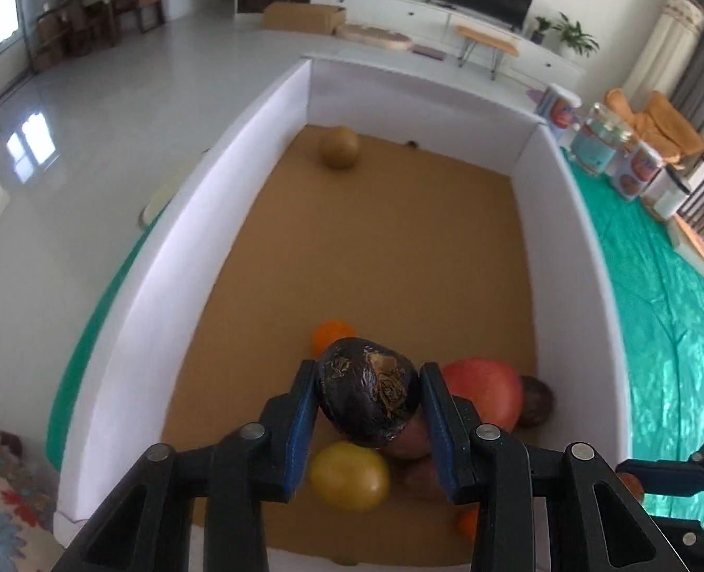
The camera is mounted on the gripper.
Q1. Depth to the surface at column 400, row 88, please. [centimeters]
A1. 31.0 centimeters.

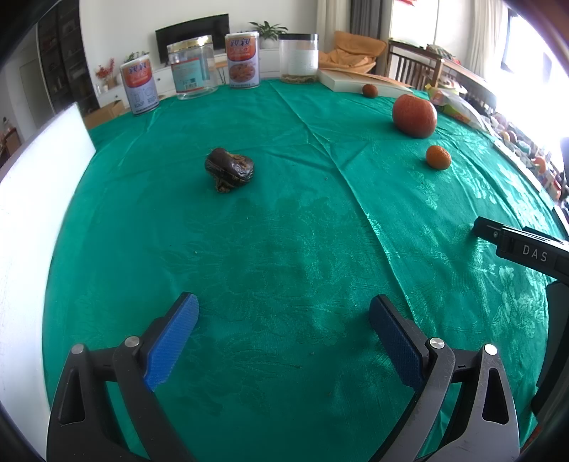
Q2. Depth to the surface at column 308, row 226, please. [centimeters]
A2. 14.7 centimeters.

